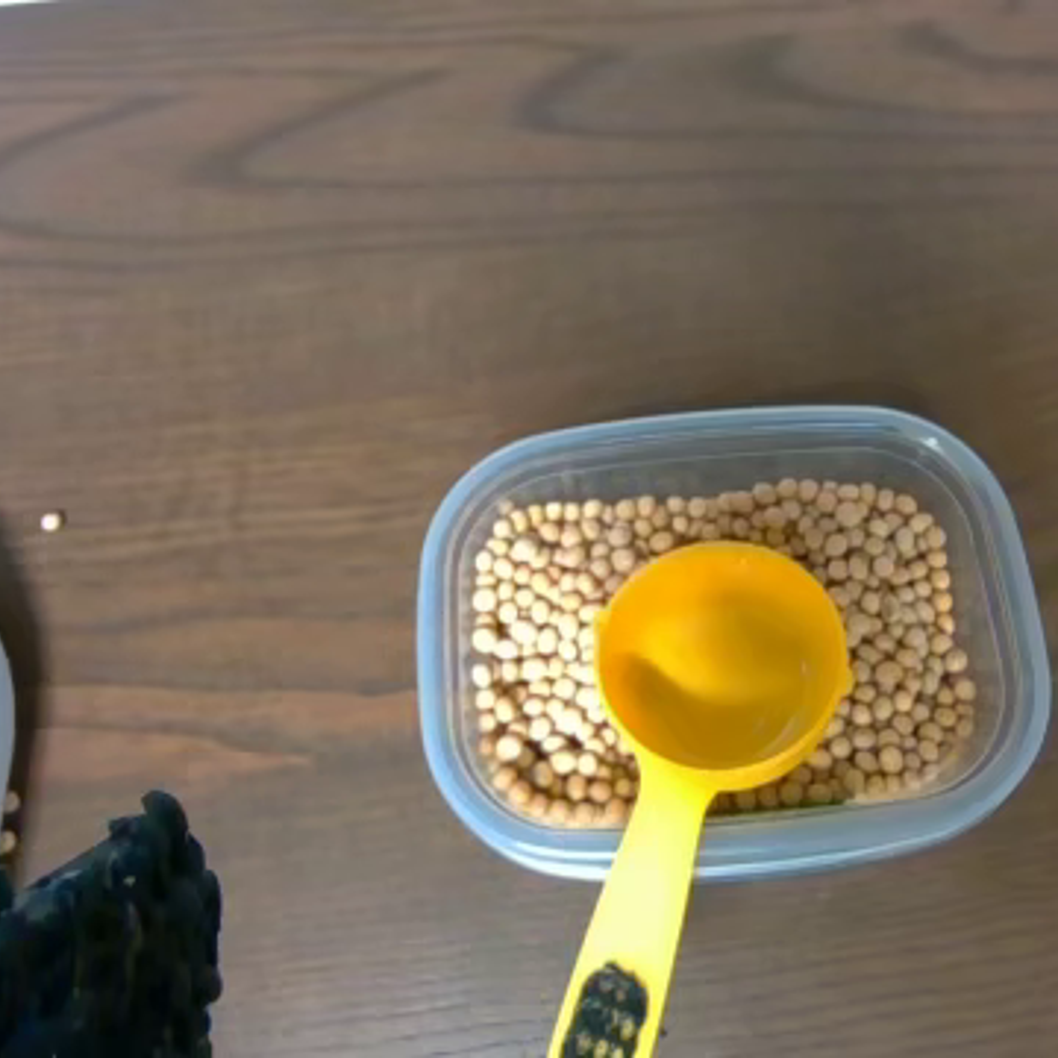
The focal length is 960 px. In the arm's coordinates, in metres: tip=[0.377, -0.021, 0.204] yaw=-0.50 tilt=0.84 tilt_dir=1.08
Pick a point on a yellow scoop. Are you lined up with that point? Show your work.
Yellow scoop: pixel (721, 662)
Spot straight below the gripper: (653, 908)
Offset right in the picture ≈ 0.018 m
Offset up in the picture ≈ 0.061 m
Picture right, in the arm's axes = (cos(yaw), sin(yaw)) = (cos(-0.50), sin(-0.50)) = (0.878, -0.479)
Picture up, in the arm's axes = (-sin(yaw), cos(yaw)) = (0.479, 0.878)
Move = offset right * picture right + offset up * picture up = 0.018 * (0.878, -0.479) + 0.061 * (0.479, 0.878) = (0.045, 0.045) m
Target = tip + move = (0.377, -0.021) + (0.045, 0.045) = (0.422, 0.024) m
Length of the move = sqrt(0.045^2 + 0.045^2) = 0.064 m
Lined up (within 0.02 m)? 0.064 >= 0.02, so no
